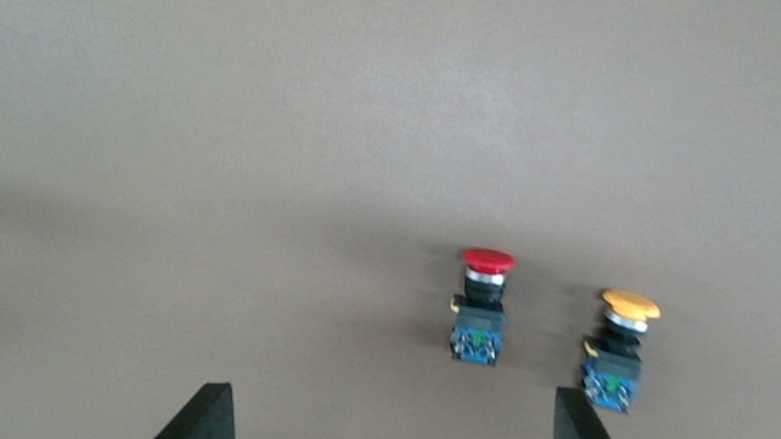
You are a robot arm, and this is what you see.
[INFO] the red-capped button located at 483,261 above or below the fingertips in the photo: Above
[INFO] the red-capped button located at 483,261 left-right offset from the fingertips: Right: 4.6 cm
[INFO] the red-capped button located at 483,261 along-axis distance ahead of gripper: 22.0 cm
